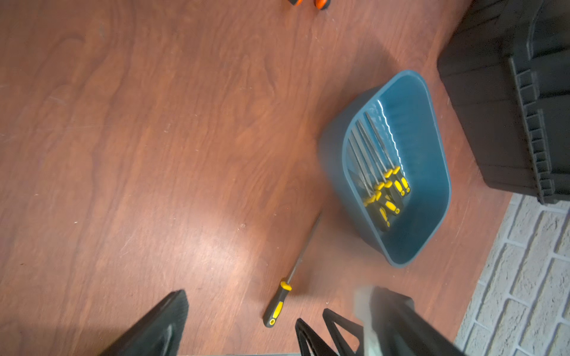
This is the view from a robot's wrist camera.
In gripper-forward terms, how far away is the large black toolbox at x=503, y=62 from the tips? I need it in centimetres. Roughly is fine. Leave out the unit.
27
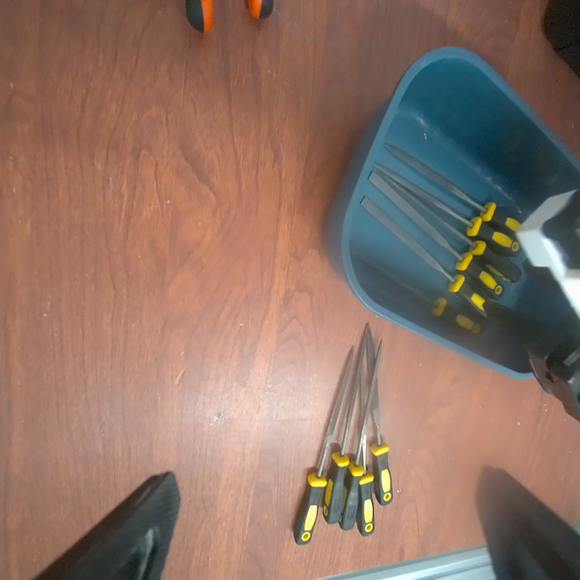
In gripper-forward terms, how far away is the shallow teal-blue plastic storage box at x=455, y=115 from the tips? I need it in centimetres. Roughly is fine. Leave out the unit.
22
